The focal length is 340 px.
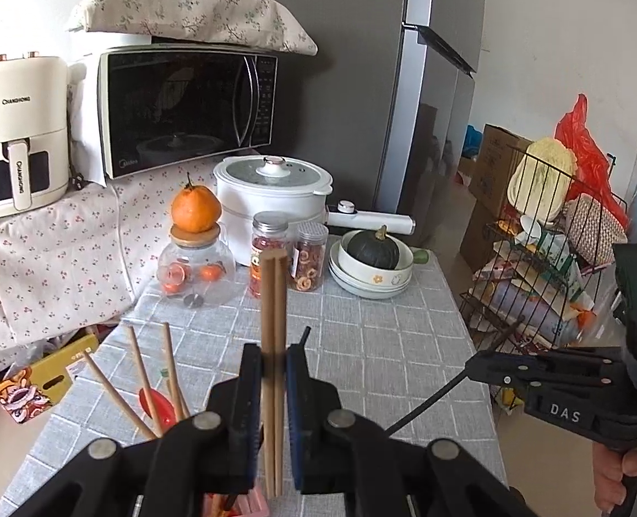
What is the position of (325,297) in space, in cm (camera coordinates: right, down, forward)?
(1.3, 7.1, 62.6)

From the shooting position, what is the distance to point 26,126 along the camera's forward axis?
0.378 m

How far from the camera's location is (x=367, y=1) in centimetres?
71.1

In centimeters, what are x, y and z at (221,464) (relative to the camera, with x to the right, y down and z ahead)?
(-2.1, 4.7, 6.4)

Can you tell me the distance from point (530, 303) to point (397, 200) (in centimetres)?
45.2

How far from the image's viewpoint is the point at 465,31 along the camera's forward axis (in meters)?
0.918

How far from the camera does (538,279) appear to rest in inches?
23.92

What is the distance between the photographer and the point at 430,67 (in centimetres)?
75.6

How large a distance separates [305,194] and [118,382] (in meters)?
0.430

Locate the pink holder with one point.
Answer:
(235, 515)

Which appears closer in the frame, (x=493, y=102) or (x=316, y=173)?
(x=316, y=173)

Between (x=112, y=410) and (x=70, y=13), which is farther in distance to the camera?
(x=70, y=13)

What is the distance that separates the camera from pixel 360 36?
0.769 metres

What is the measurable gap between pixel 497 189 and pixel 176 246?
3.604 ft

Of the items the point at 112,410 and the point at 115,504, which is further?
the point at 112,410

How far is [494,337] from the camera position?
70.6 centimetres

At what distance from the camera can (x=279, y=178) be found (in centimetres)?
63.4

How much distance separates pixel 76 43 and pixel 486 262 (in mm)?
1512
